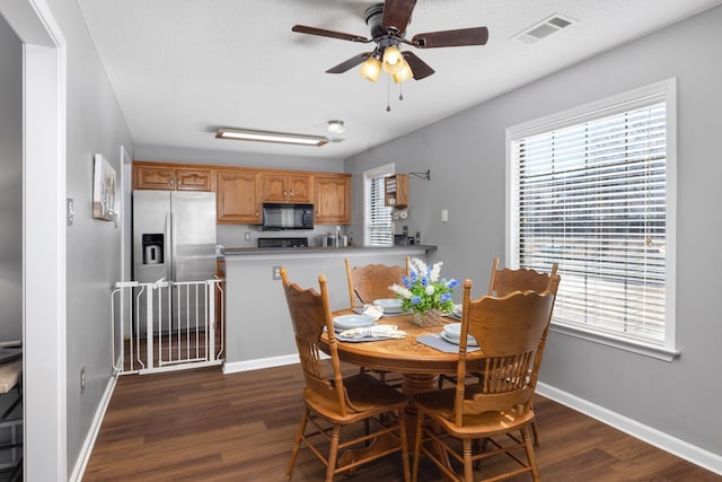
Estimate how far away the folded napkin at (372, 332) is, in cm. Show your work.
Endpoints: (339, 333), (406, 332)
Real size ≈ 33.2 cm
Size in the image = sqrt((406 - 339)^2 + (333 - 332)^2) = 67 px
Focal length ≈ 420 px
Distance = focal length * real size / size in the image = 420 * 33.2 / 67 = 208.1 cm
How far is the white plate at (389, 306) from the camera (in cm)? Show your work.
Endpoints: (372, 304), (402, 304)
Real size ≈ 18.9 cm
Size in the image = 402 - 372 = 30 px
Distance = focal length * real size / size in the image = 420 * 18.9 / 30 = 264.6 cm
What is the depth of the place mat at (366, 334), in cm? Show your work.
Endpoints: (335, 337), (403, 330)
Real size ≈ 32.8 cm
Size in the image = sqrt((403 - 335)^2 + (337 - 330)^2) = 68 px
Distance = focal length * real size / size in the image = 420 * 32.8 / 68 = 202.6 cm
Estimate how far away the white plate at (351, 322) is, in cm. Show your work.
Endpoints: (333, 324), (374, 319)
Real size ≈ 22.2 cm
Size in the image = sqrt((374 - 333)^2 + (324 - 319)^2) = 41 px
Distance = focal length * real size / size in the image = 420 * 22.2 / 41 = 227.4 cm
